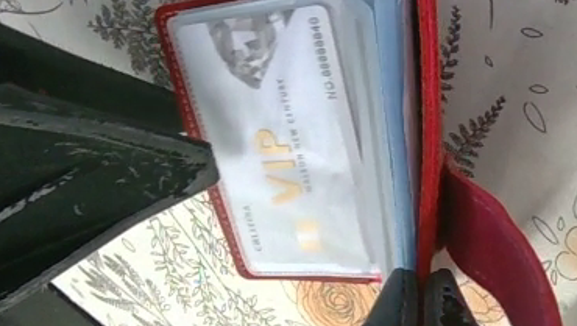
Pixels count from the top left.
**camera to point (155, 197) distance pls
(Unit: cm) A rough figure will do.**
22 cm

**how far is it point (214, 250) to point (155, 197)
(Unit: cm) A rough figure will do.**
7 cm

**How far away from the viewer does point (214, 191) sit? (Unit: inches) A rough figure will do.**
10 in

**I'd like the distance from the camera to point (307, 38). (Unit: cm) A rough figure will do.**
20 cm

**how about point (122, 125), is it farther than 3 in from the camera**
yes

